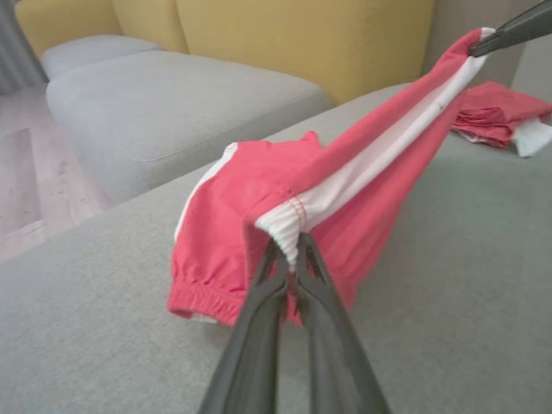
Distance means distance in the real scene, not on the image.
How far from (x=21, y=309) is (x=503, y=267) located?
420mm

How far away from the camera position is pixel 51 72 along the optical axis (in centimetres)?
155.5

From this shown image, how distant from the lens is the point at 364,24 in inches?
26.17

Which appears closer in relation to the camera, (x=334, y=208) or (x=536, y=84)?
(x=334, y=208)

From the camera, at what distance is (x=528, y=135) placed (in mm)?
367

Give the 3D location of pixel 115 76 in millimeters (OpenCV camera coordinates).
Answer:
(-528, -430, 956)

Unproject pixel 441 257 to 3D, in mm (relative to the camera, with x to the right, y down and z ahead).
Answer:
(143, 44, 233)

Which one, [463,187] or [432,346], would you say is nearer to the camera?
[432,346]

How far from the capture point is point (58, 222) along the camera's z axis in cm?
96.7

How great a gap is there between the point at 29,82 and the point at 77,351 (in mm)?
3475

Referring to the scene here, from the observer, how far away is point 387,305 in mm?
205

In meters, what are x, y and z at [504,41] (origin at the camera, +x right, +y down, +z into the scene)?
(0.197, -0.144, 0.231)

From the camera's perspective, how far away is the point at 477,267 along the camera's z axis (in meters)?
0.23

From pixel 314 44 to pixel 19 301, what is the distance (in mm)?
828

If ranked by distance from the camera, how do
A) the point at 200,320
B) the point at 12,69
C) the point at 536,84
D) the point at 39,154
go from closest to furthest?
the point at 200,320, the point at 536,84, the point at 39,154, the point at 12,69

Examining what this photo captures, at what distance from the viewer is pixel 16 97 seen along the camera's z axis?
241.8cm

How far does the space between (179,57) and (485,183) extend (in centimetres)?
115.7

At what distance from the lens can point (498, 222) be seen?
0.26 meters

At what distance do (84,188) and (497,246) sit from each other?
1296 millimetres

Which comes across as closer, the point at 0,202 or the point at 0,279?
the point at 0,279

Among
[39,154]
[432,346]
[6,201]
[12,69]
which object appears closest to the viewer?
[432,346]

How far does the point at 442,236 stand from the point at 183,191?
0.30 metres

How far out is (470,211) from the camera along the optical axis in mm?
271
